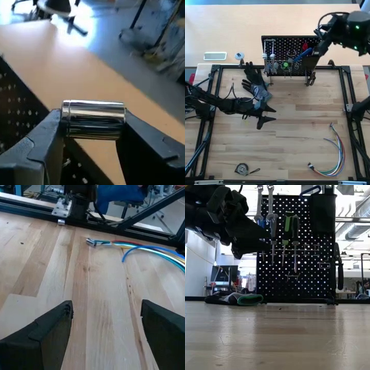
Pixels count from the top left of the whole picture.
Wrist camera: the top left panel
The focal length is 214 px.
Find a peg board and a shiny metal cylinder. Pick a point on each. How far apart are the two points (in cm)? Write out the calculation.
Peg board: pixel (10, 111), depth ≈ 30.4 cm
Shiny metal cylinder: pixel (93, 119), depth ≈ 9.0 cm
Offset across the image ≈ 9.8 cm
Depth offset = 30.4 - 9.0 = 21.4 cm
Total distance = √(offset across the image² + depth offset²) = √(9.8² + 21.4²) = 23.5 cm
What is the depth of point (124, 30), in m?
3.68
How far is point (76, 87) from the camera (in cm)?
97.1
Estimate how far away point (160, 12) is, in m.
3.75
